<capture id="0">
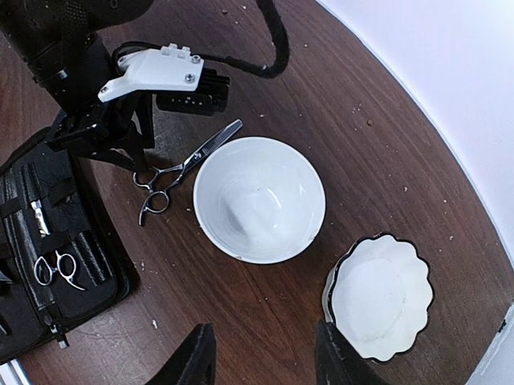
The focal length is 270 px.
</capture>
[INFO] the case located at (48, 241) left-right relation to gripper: left
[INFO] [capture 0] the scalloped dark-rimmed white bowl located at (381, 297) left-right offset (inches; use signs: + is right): +5
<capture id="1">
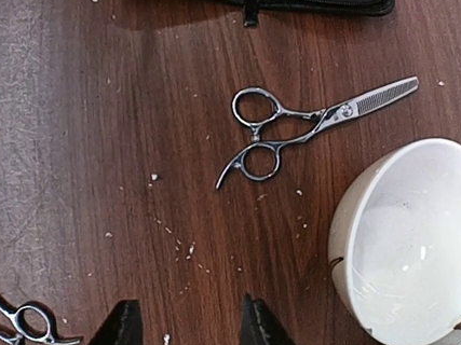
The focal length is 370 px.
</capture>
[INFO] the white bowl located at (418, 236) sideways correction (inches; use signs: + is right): +6
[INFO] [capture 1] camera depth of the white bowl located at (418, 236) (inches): 8
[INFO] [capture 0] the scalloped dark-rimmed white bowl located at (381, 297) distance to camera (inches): 11
